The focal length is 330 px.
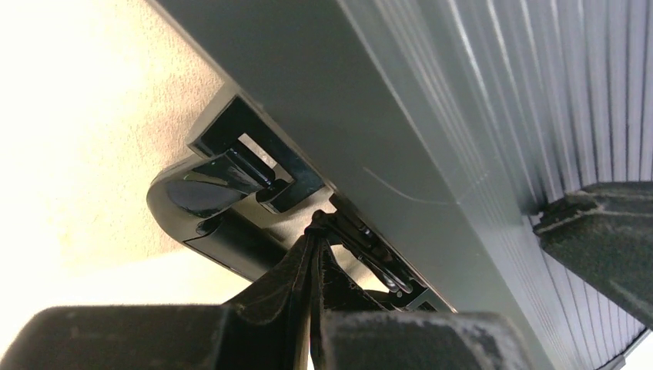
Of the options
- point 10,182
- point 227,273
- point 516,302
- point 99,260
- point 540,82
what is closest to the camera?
point 540,82

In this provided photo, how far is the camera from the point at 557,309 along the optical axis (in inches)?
3.84

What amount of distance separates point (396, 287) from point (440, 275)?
0.150 ft

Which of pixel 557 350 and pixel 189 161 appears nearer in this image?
pixel 189 161

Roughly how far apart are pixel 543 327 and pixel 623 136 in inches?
2.47

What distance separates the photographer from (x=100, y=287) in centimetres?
13.4

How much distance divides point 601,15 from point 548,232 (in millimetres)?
37

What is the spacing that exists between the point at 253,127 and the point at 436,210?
0.159 ft

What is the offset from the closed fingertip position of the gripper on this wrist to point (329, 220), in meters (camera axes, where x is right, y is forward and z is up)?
(0.007, -0.014, 0.011)

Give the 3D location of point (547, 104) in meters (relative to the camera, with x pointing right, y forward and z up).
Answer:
(0.033, 0.050, 0.012)

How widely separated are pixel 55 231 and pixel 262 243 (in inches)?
2.89

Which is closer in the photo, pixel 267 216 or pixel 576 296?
pixel 576 296

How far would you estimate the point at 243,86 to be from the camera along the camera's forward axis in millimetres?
36

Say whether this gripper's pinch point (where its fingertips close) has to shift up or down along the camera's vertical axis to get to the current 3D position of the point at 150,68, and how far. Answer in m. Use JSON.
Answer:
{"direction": "up", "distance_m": 0.063}

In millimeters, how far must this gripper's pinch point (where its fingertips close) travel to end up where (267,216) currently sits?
24

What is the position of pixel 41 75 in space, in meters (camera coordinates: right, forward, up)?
(-0.086, 0.098, 0.033)

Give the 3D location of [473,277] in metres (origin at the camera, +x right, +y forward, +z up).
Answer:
(0.030, 0.070, -0.019)

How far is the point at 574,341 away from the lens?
123 millimetres

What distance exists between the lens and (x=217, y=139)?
0.271 ft

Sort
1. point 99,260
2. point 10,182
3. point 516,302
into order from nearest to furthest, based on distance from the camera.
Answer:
point 516,302
point 10,182
point 99,260

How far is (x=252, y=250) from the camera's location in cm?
13.4

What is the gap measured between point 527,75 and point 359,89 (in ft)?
0.083

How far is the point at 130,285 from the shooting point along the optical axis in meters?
0.139

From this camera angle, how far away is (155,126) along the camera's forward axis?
118mm

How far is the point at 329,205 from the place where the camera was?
16.0cm

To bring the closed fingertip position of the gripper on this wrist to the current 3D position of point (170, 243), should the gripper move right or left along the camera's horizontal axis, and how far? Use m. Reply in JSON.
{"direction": "left", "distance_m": 0.060}

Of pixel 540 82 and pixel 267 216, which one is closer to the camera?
pixel 540 82
